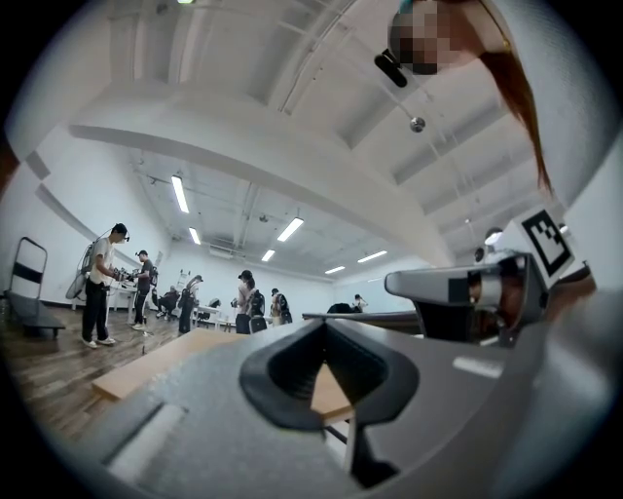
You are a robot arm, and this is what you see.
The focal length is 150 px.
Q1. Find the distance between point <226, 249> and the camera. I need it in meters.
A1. It's 4.645 m away.

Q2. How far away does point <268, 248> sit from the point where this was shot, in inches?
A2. Depth: 213.9 in.

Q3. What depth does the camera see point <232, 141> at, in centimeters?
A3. 102.2 cm.

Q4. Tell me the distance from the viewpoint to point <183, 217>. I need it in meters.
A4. Roughly 3.609 m from the viewpoint.

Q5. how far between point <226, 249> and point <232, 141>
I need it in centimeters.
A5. Roughly 441.4 cm in a straight line.

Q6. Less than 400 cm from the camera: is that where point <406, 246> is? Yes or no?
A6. yes

